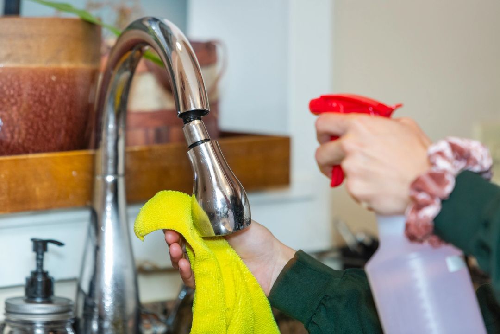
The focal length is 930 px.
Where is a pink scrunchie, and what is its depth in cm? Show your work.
Pixel: (442, 183)
Opposite edges: (407, 236), (471, 140)
Size in pixels = sqrt((471 - 407)^2 + (236 - 140)^2) = 115 px
Physical size: about 10.1 cm
Distance = focal length * physical size / size in pixels = 930 * 10.1 / 115 = 81.7 cm
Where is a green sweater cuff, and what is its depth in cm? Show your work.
Pixel: (301, 286)
Opposite edges: (283, 312), (319, 262)
Size in pixels = sqrt((319 - 283)^2 + (312 - 262)^2) = 62 px
Physical size: about 6.7 cm
Distance = focal length * physical size / size in pixels = 930 * 6.7 / 62 = 100.5 cm
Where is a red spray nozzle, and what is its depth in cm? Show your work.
Pixel: (346, 108)
Opposite edges: (332, 186), (359, 95)
Size in pixels = sqrt((359 - 332)^2 + (186 - 95)^2) = 95 px
Physical size: about 9.0 cm
Distance = focal length * physical size / size in pixels = 930 * 9.0 / 95 = 88.1 cm
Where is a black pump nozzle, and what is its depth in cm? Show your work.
Pixel: (39, 275)
Opposite edges: (37, 301), (43, 239)
Size in pixels = sqrt((43 - 37)^2 + (301 - 239)^2) = 62 px
Physical size: about 6.6 cm
Distance = focal length * physical size / size in pixels = 930 * 6.6 / 62 = 99.0 cm
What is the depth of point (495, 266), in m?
0.799
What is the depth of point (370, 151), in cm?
83.8
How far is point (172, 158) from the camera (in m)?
1.163
